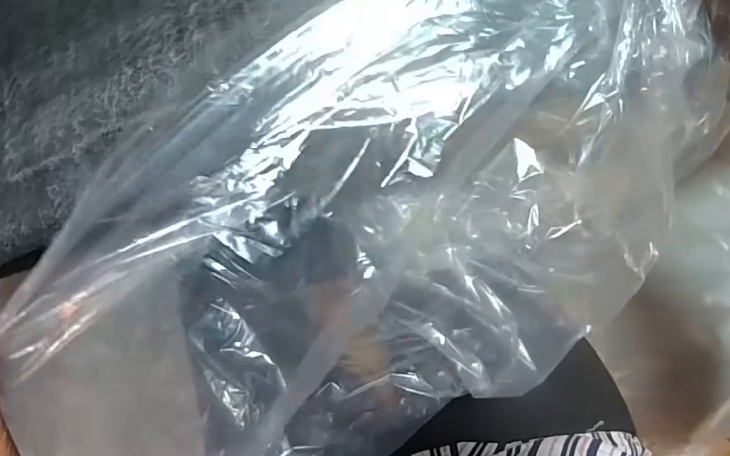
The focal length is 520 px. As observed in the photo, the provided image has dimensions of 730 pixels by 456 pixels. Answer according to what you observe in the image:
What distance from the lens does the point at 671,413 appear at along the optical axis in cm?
70.4

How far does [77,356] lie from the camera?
1.907 feet

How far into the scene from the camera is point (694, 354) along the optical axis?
68.3cm

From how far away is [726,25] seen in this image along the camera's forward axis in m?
0.257

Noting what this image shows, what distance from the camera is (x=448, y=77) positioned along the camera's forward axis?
268 millimetres

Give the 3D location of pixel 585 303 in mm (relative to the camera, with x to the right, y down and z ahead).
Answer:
(168, 61, 370)

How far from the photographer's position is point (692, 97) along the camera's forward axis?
0.277 m

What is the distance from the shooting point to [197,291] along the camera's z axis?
44.5 cm

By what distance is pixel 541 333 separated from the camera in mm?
373

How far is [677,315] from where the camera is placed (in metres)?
0.731
